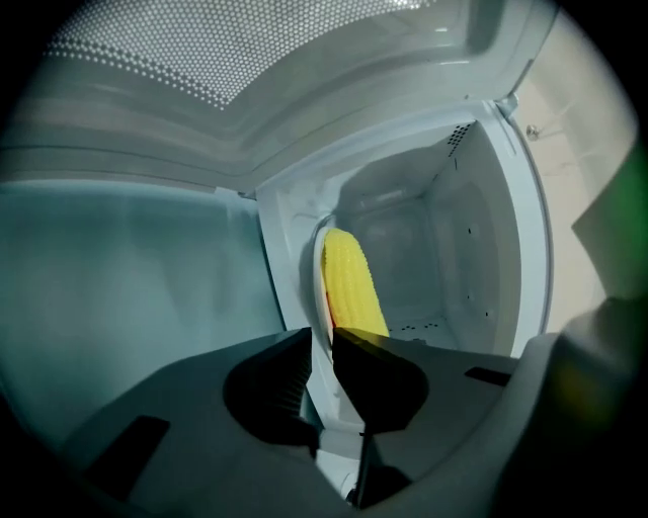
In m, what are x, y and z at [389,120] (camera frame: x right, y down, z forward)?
(0.047, -0.098, 0.083)

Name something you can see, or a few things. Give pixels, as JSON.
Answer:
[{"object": "microwave", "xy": [476, 253]}]

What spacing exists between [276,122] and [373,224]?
0.919 feet

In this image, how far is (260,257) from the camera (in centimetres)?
15.8

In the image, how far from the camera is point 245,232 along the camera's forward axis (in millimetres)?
146

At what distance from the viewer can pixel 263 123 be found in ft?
0.239

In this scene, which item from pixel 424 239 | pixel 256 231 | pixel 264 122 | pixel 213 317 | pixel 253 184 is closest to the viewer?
pixel 264 122

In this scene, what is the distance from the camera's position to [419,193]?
0.854ft

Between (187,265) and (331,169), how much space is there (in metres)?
0.148

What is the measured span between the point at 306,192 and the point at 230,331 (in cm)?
15.7

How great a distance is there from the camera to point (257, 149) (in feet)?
0.301

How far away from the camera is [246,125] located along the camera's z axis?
0.070 meters

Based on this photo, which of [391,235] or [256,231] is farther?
[391,235]

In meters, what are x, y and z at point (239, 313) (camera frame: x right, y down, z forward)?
(-0.074, 0.050, 0.122)

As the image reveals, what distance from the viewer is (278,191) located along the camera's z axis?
0.136 metres

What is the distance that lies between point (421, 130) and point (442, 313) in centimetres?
35.7

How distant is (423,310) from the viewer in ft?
0.989

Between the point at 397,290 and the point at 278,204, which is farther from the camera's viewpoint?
the point at 397,290
